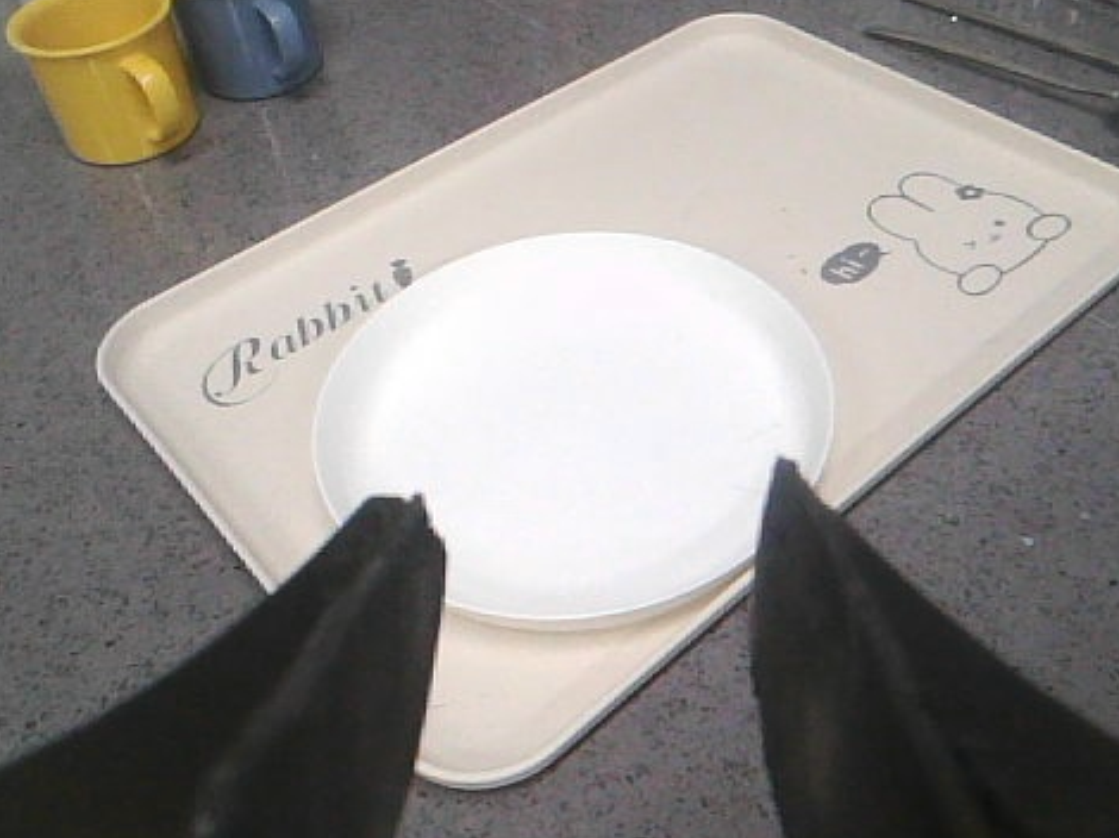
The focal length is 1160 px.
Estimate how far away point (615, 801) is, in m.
0.327
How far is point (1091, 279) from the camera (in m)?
0.466
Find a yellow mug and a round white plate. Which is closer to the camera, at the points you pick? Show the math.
Yellow mug: pixel (96, 39), depth ≈ 58.3 cm
Round white plate: pixel (586, 396), depth ≈ 43.3 cm
Comparison: 43.3 < 58.3
Closer to the camera: round white plate
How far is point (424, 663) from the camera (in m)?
0.118
